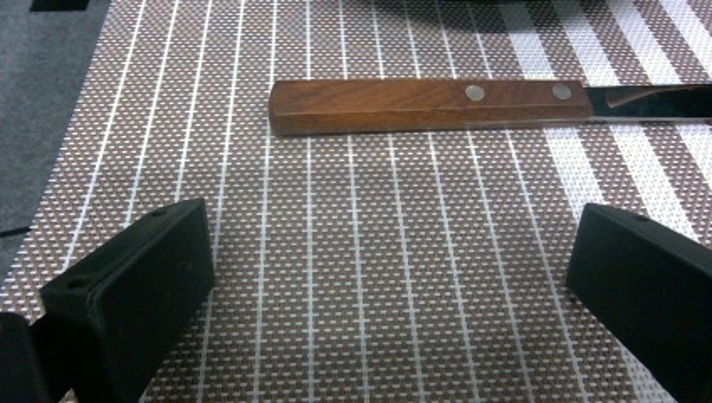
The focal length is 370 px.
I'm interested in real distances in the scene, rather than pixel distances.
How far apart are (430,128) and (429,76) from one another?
0.080 ft

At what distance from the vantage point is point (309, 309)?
9.2 cm

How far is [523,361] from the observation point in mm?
88

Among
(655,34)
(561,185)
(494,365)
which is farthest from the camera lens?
(655,34)

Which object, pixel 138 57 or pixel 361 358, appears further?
pixel 138 57

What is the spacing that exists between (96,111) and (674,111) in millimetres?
190

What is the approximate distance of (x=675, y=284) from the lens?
0.201 feet

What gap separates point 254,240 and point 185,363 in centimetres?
3.3

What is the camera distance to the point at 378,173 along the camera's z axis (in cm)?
11.0

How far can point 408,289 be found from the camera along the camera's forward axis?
0.312 ft

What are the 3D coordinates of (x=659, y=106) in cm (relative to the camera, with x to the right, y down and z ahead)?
(10.1, -3.2, 12.0)

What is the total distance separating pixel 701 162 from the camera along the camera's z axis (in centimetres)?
11.5

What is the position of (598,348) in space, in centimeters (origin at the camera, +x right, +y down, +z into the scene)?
(6.0, 3.6, 9.0)

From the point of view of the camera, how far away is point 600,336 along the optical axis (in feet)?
0.30

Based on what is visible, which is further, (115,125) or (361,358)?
(115,125)

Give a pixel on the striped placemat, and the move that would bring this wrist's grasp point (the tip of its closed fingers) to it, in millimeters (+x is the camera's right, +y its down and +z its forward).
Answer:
(351, 252), offset (-11, 6, -14)

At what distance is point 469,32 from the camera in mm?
139

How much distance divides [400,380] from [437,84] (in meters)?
0.09
